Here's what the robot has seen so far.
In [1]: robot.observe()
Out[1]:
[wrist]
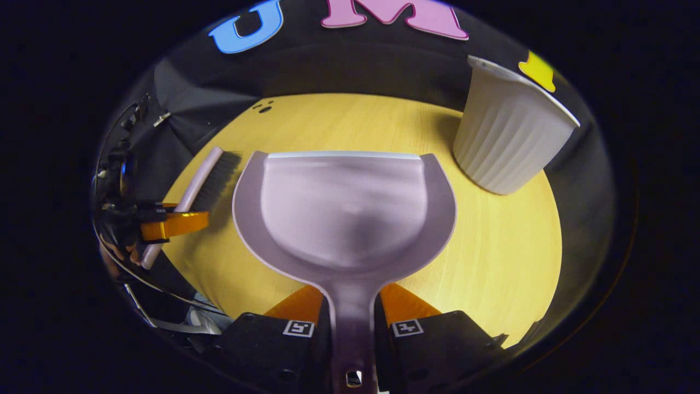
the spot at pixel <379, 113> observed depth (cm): 42
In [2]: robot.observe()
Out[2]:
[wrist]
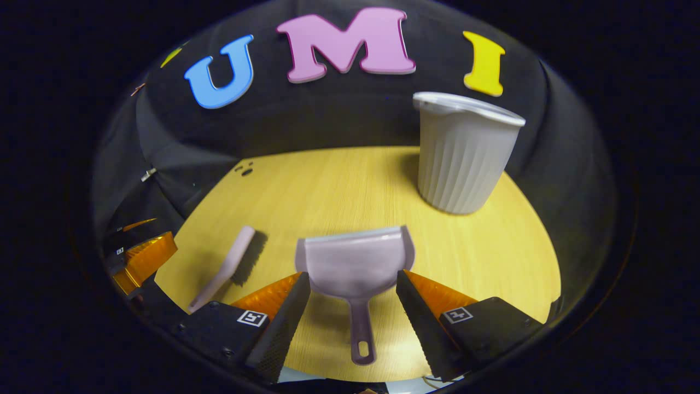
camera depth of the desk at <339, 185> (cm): 52
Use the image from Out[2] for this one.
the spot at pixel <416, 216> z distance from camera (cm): 39
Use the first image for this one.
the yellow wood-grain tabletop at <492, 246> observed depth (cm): 22
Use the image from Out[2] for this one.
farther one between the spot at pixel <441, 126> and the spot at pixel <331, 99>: spot at pixel <331, 99>
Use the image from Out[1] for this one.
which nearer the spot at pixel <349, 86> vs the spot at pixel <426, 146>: spot at pixel <426, 146>
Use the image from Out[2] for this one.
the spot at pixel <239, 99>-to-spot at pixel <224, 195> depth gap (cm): 18
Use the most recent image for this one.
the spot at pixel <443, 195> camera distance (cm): 33
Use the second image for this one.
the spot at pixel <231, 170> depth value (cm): 68
